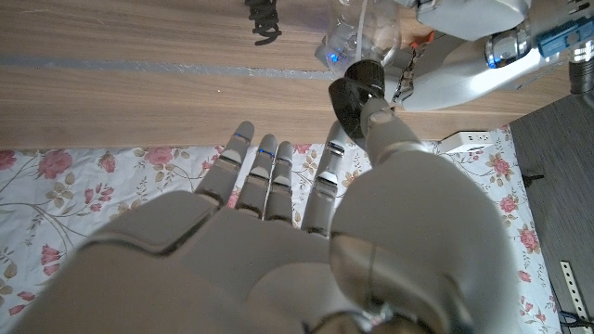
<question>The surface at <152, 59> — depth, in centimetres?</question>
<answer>It's about 28.5 cm away.</answer>
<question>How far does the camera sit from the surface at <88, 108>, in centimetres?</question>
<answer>About 35.4 cm from the camera.</answer>
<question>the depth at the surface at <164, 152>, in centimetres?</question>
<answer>52.5 cm from the camera.</answer>
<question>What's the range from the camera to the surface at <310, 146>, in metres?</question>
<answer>Somewhere near 0.623 m.</answer>
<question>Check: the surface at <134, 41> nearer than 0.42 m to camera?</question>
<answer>Yes</answer>
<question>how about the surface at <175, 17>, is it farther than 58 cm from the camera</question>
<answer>No</answer>
